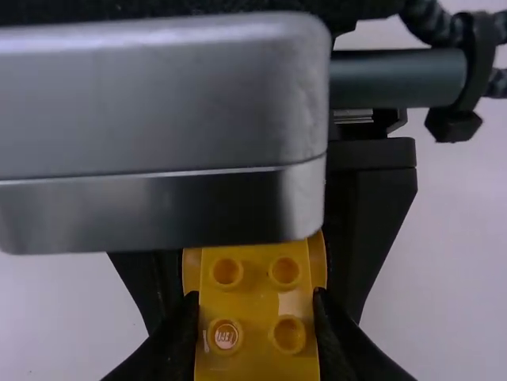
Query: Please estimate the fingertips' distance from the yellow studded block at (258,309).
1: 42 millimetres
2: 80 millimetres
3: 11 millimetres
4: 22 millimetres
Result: 3
